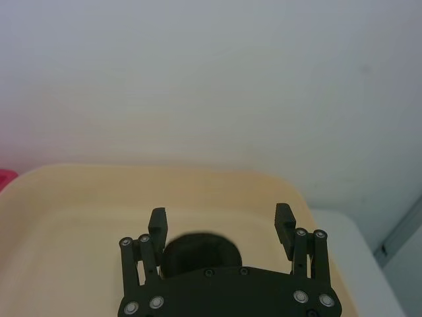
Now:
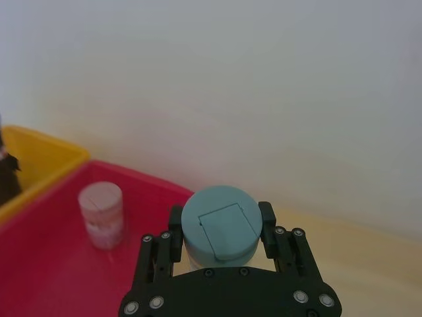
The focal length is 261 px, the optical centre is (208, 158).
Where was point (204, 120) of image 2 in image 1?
[15, 89]
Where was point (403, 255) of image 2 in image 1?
[236, 187]
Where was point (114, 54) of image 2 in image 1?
out of view
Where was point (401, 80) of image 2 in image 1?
[188, 21]
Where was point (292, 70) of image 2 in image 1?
[85, 20]
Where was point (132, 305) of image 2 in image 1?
on the gripper
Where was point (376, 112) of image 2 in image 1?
[179, 57]
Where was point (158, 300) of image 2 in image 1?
on the gripper
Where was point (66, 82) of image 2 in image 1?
out of view
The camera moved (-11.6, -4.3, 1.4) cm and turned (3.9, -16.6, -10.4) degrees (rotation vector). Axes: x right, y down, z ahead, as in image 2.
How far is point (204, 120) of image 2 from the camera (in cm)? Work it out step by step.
Same point in image 1: (15, 89)
Lens distortion: small
Corrected for the turn = (15, 89) rotated by (-3.9, 16.6, 10.4) degrees = (126, 94)
Disparity in x = 126 - 204 = -78 px
Pixels from centre = 126 - 208 = -82 px
Depth = (focal length · move right - pixels from centre · move ahead) / disparity = (261 · (-11.6) - (-82) · 1.4) / (-78) = (-3027.6 - (-114.8)) / (-78) = -2912.8 / (-78) = 37.3 cm
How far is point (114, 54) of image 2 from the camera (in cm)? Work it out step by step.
Same point in image 1: out of view, so can't triangulate
Depth by eye ≈ 36.0 cm
